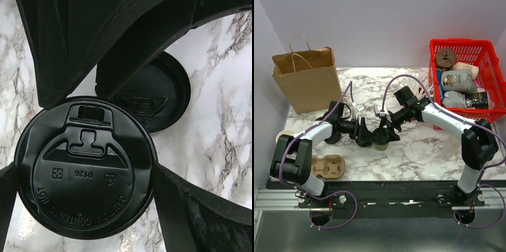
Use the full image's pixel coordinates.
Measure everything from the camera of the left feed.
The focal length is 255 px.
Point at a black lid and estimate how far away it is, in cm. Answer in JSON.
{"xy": [84, 166], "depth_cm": 14.5}
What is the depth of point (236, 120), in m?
0.261
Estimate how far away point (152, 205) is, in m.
0.258
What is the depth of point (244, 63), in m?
0.267
